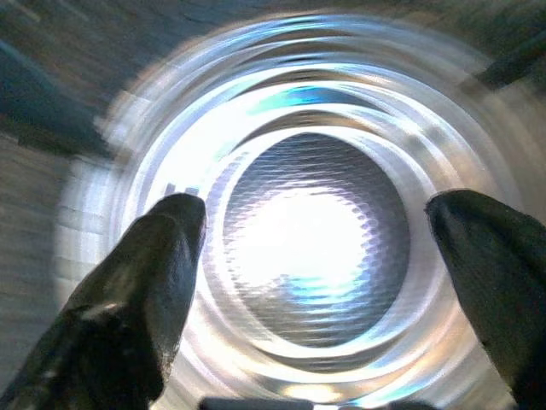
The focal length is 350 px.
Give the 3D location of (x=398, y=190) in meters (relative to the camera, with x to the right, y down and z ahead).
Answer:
(0.184, -0.016, 0.501)

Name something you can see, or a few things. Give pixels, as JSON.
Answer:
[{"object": "shiny steel washer drum", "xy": [316, 111]}]

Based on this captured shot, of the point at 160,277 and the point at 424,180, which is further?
the point at 424,180

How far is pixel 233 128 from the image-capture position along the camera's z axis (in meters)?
0.511

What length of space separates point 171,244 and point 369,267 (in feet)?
1.480

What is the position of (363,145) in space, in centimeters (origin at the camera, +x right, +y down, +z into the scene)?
(13.9, -8.4, 52.6)

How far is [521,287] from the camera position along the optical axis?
0.065 meters

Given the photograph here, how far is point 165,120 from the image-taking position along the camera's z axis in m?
0.489

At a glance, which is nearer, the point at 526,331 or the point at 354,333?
the point at 526,331

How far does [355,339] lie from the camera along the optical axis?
1.531 ft

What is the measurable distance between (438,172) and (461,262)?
1.458ft

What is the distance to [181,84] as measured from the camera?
19.40 inches

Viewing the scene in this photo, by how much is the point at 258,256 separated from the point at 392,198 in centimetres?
21.2

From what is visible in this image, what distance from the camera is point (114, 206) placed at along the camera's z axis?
0.450 m

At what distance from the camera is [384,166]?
20.15 inches

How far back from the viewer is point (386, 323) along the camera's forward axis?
1.525 feet

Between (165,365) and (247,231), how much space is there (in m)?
0.441
